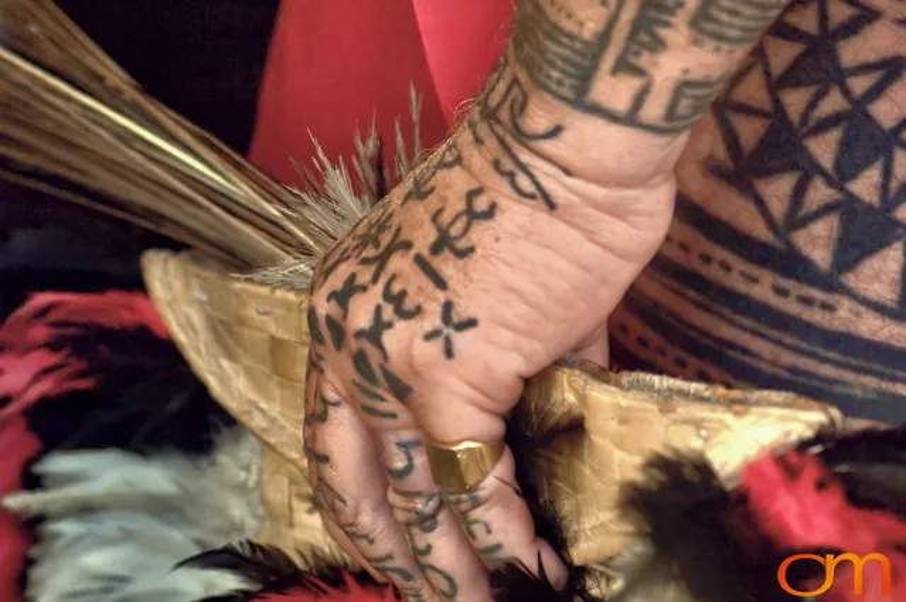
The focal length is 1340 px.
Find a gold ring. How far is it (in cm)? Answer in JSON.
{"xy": [463, 463], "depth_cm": 38.9}
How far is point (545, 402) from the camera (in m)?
0.398
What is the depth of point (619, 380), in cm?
38.9
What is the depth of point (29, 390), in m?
0.484
